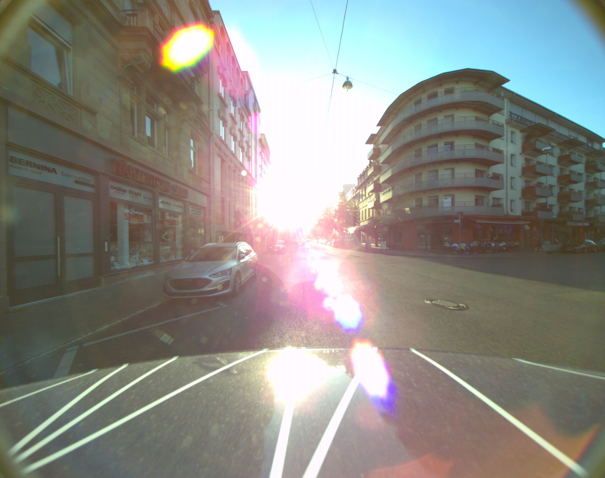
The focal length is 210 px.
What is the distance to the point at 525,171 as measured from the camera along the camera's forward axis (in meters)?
26.5

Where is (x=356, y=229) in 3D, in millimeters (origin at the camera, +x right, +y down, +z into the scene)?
(11412, -2527, 45859)

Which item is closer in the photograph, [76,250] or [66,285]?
[66,285]

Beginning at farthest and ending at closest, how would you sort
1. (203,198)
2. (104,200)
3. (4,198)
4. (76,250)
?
(203,198) > (104,200) > (76,250) > (4,198)

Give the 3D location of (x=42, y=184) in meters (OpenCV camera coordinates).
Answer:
(-6.65, -1.45, 5.40)

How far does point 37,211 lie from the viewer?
5143mm

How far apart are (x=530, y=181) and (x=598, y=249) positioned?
10.6 meters

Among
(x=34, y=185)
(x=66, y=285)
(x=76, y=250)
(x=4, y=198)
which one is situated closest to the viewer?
(x=4, y=198)

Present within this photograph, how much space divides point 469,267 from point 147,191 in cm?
1616

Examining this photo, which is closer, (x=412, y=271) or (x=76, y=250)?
(x=76, y=250)

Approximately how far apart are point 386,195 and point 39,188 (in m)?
29.6

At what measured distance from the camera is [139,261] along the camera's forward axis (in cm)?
939

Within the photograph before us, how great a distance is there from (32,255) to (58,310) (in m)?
1.43

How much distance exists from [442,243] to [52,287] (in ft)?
91.1

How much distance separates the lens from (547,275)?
9662 mm

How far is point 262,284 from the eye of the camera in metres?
7.88

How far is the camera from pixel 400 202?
27.2m

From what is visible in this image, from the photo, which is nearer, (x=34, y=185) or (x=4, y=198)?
(x=4, y=198)

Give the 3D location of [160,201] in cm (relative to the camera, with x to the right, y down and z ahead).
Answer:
(-652, -182, 964)

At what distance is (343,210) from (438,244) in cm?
1860

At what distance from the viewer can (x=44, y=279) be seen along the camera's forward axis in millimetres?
5266

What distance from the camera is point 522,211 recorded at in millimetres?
26862

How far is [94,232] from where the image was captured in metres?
6.49
